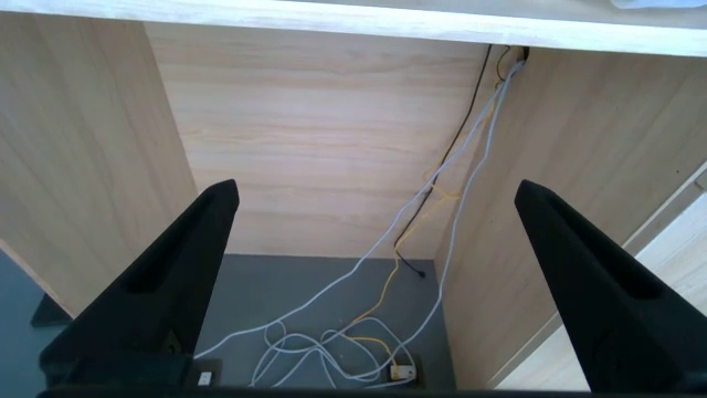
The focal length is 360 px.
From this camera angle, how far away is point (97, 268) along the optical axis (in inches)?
26.62

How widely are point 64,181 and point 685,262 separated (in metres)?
0.866

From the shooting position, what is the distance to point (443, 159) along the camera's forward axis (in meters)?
1.001

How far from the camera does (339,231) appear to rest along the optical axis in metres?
1.212

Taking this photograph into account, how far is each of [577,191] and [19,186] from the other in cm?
80.2

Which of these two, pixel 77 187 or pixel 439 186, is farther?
pixel 439 186

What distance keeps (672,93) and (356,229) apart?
86.8cm

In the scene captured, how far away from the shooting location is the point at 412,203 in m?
1.111

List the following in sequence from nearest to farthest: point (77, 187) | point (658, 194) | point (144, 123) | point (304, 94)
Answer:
point (658, 194) → point (77, 187) → point (144, 123) → point (304, 94)

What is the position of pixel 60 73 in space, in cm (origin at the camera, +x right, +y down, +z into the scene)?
(-43.6, -19.9, 56.6)

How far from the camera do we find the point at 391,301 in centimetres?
120.6

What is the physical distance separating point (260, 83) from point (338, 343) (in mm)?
752

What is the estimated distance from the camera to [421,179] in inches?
41.40

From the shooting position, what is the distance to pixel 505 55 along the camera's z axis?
31.02 inches

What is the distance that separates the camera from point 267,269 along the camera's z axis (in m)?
1.262

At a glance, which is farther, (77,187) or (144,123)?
(144,123)

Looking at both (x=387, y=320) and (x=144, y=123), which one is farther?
(x=387, y=320)

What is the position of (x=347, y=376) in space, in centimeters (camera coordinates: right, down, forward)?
(-1.6, 47.8, 106.6)

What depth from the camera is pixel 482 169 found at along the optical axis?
3.085 ft

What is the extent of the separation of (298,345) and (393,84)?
773mm

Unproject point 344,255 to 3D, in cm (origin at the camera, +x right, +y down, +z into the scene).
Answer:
(-3.1, 17.0, 130.4)

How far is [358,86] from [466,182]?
40.8 centimetres

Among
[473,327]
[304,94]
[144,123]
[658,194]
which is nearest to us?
[658,194]
